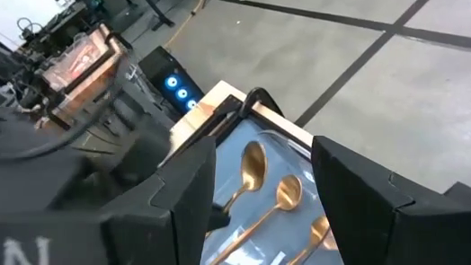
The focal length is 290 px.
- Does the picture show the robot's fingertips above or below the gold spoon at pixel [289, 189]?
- above
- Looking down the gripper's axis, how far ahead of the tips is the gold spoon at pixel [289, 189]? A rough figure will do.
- 11 inches
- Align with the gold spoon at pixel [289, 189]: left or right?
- right
